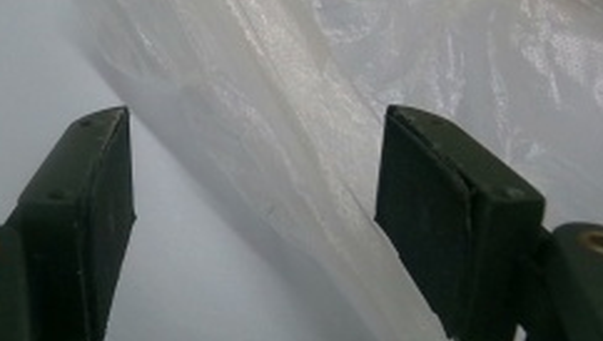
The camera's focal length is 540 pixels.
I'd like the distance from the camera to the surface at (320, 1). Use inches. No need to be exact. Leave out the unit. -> 8
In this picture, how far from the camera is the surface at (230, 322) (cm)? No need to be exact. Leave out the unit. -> 16
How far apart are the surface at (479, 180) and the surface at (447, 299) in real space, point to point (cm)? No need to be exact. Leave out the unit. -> 2
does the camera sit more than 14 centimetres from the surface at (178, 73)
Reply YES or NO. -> YES
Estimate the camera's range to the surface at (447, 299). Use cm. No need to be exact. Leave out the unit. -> 9
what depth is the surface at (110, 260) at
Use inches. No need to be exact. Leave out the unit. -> 3
